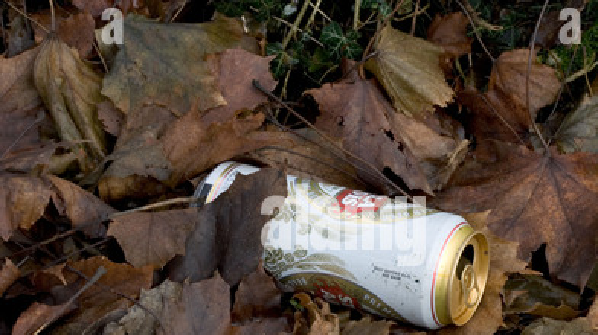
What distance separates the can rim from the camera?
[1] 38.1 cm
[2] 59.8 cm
[2]
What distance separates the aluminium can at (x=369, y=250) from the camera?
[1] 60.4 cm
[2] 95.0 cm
[1]
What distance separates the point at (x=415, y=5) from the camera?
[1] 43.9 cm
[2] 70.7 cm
[2]
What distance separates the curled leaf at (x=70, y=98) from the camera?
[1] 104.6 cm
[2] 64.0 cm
[2]
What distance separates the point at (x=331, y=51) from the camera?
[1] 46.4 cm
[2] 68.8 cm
[2]
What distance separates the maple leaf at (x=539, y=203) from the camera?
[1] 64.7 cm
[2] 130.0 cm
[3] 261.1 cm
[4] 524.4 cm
[1]
